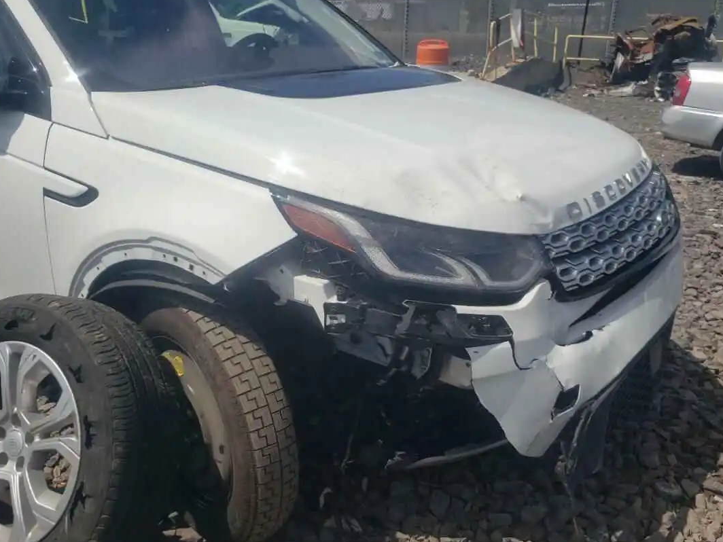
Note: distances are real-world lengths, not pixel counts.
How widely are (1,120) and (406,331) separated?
5.30 feet

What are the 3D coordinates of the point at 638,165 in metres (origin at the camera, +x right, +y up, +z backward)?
(1.00, 0.38, -2.99)

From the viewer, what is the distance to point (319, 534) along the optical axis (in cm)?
270

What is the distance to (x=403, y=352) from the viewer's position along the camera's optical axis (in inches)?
91.4

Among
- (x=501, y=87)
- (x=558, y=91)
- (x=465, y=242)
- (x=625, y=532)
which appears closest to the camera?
(x=465, y=242)

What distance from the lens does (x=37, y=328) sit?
2380 mm

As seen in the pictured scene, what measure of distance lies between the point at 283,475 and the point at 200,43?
165 cm

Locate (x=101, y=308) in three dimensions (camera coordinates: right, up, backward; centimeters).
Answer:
(-78, -11, -244)

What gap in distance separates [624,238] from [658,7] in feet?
64.2

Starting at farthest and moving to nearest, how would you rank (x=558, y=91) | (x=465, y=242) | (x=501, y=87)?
(x=558, y=91), (x=501, y=87), (x=465, y=242)

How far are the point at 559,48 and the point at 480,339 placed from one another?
18395mm

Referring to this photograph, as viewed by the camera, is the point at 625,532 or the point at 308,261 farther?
the point at 625,532

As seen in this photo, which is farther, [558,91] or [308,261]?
[558,91]

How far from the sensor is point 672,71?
51.2ft

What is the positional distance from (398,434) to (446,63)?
5050 mm

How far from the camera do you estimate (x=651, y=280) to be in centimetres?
274

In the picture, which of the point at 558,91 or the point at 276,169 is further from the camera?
the point at 558,91

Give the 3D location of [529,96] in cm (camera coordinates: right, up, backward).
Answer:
(71, 73, -348)

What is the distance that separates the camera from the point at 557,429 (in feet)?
7.59

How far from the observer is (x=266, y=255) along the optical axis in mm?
2265

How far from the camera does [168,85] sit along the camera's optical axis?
2.80 m

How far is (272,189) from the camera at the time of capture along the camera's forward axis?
2.31 metres

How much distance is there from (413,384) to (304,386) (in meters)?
0.75
